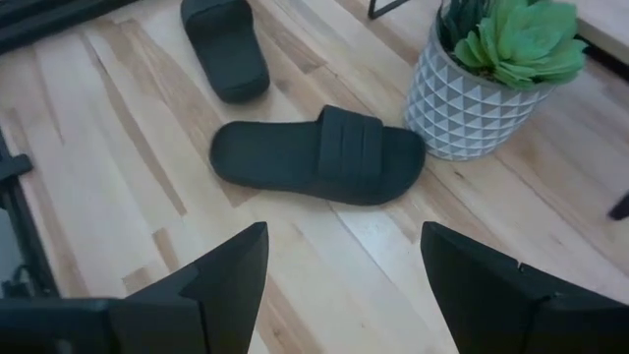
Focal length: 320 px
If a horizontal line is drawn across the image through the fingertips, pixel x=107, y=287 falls below it.
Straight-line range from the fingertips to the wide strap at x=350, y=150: 8.7 in.
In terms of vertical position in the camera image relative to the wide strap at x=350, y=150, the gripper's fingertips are further down.
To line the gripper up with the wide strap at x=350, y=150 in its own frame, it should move 1.0 in to the right and 1.3 in down.
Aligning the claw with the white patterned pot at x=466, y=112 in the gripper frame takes 5.3 in to the right and 0.3 in up.
